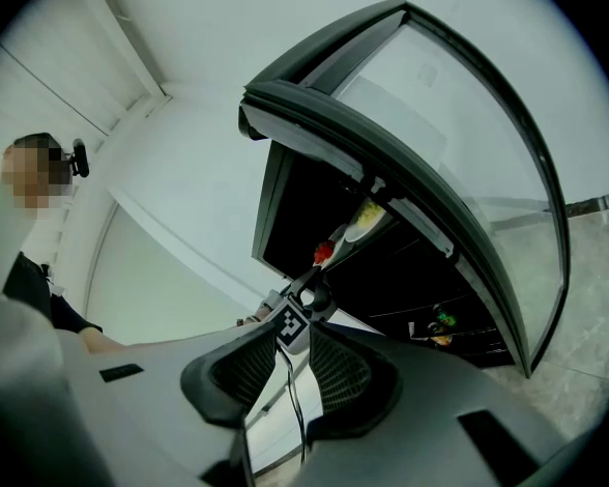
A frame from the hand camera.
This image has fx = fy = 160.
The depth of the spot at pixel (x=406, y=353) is 5.3 centimeters.
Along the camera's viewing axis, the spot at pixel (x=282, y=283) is 82.6 centimeters out.
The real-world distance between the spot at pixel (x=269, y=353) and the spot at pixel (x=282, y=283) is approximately 75.1 centimeters.
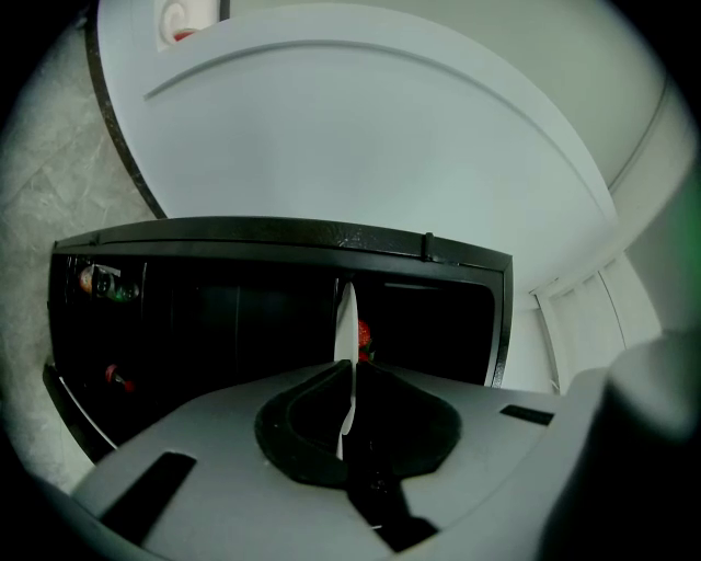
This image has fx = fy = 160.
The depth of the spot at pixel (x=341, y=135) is 34.3 centimeters.
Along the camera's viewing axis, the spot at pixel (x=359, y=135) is 34.5 centimeters out.
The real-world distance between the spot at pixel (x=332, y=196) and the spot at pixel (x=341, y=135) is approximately 16.6 centimeters.
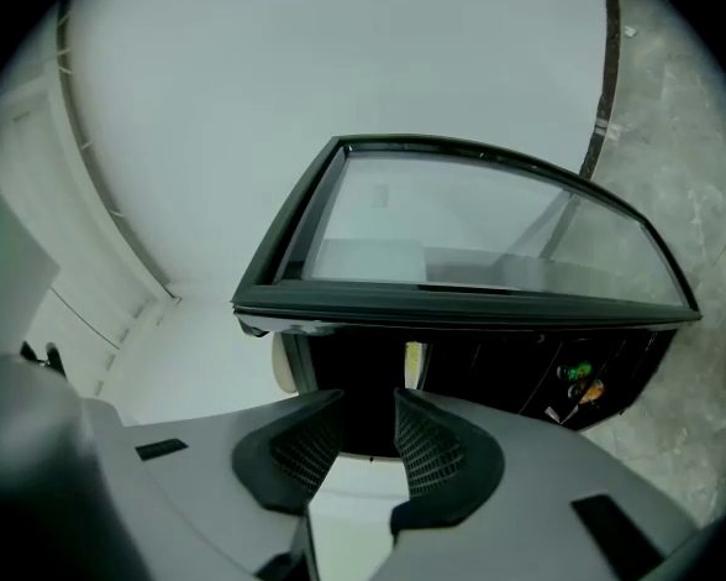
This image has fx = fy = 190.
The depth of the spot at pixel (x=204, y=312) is 115.8 centimeters.
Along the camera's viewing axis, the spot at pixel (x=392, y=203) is 23.8 centimeters out.
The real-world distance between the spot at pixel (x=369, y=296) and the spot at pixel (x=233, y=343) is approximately 119.7 centimeters.
